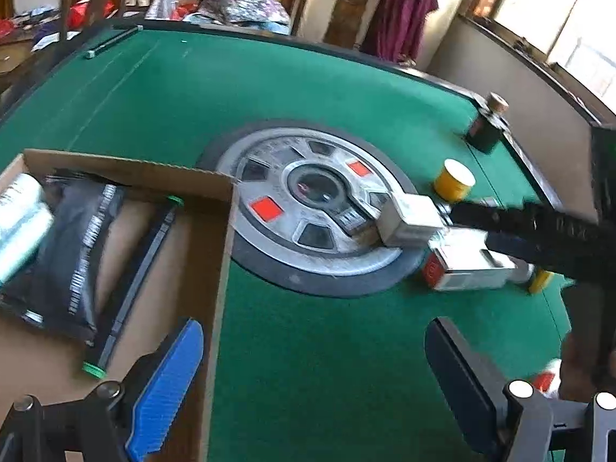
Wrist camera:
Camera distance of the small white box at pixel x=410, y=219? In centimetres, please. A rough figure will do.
26
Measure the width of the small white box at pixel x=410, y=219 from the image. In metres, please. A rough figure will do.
0.06
